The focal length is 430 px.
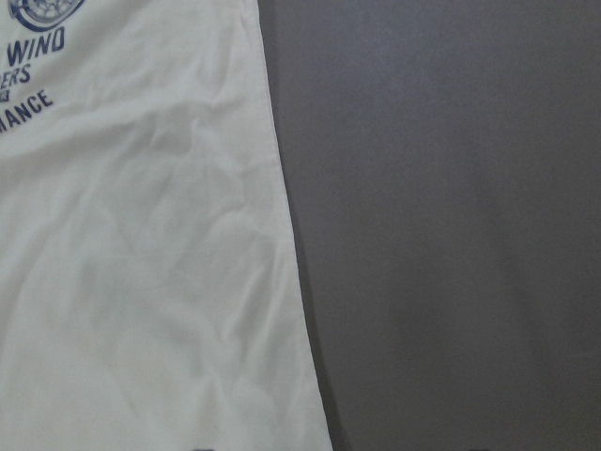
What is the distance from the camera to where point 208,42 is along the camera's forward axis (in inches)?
9.51

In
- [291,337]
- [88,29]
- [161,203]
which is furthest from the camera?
[88,29]

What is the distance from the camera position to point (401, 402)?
19.7 centimetres

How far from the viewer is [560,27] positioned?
8.89 inches

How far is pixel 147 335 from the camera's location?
0.21 m

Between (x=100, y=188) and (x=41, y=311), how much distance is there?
0.07 meters

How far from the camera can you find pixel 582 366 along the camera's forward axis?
0.632 ft

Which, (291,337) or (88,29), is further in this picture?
(88,29)

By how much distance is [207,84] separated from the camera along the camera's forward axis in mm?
236

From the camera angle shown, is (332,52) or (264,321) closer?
(264,321)

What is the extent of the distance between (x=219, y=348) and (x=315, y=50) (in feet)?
0.54

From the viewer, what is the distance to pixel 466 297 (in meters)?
0.20

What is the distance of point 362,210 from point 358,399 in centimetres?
8.9

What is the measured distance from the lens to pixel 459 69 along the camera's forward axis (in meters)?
0.23

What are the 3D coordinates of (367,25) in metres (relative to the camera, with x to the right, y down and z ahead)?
(0.036, -0.108, 0.237)

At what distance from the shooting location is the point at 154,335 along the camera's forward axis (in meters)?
0.21

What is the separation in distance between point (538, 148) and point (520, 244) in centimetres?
4.9

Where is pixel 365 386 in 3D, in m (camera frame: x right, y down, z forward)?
(0.029, 0.075, 0.200)

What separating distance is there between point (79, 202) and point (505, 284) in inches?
8.60

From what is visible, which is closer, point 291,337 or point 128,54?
point 291,337

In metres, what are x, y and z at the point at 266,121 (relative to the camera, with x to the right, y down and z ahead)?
(-0.019, -0.054, 0.230)

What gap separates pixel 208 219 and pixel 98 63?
114 mm

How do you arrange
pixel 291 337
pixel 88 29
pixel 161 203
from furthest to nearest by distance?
pixel 88 29 > pixel 161 203 > pixel 291 337
